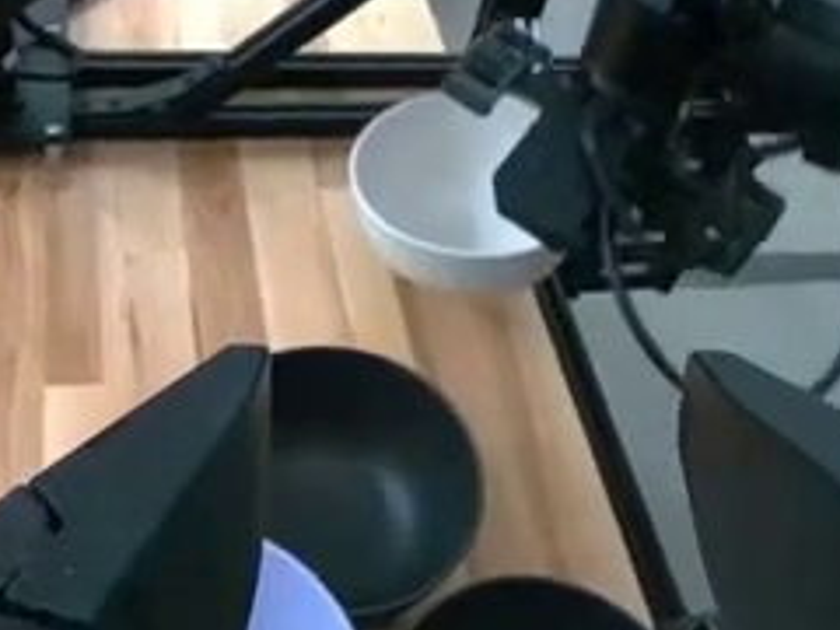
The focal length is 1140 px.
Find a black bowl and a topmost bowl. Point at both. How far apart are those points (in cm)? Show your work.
Black bowl: at (372, 456), depth ~ 62.6 cm
Topmost bowl: at (449, 246), depth ~ 69.8 cm
Gap in the image plane ~ 12.2 cm
Depth gap = 69.8 - 62.6 = 7.2 cm
Total distance = sqrt(gap in the image plane**2 + depth gap**2) = sqrt(12.2**2 + 7.2**2) = 14.2 cm
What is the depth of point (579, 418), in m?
0.713
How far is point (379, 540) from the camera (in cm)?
59.4
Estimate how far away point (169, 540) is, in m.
0.073
